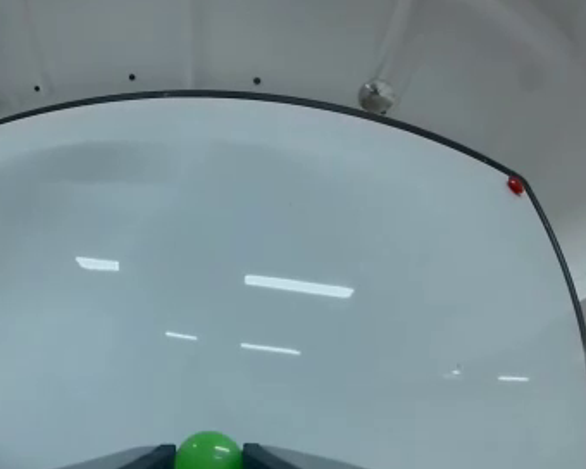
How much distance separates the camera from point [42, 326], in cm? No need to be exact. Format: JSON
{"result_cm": 11}
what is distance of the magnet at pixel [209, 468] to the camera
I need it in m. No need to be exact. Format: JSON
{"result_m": 0.08}
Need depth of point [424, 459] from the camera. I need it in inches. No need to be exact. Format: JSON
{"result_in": 5}
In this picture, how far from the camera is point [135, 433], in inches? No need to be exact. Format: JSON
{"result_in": 4}
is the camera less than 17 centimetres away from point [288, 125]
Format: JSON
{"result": false}
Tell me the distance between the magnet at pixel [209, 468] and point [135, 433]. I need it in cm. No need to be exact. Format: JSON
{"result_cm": 5}
